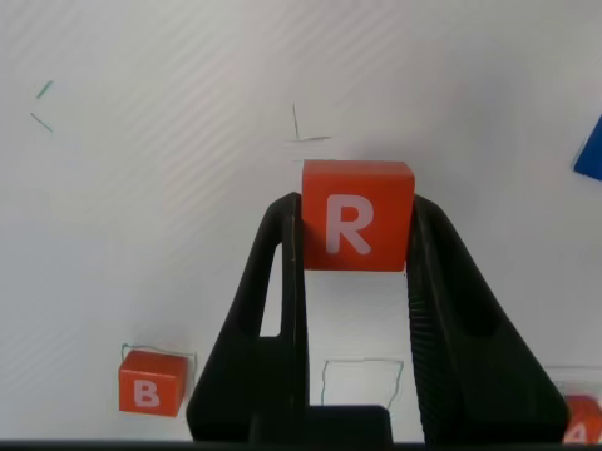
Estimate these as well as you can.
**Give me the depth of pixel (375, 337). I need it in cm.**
21.2 centimetres

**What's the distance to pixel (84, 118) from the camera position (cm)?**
17.3 centimetres

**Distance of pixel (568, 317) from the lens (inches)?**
8.0 inches

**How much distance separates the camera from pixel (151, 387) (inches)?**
8.2 inches

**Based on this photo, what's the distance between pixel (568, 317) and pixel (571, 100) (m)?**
0.111 metres

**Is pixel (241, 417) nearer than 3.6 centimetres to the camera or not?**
no

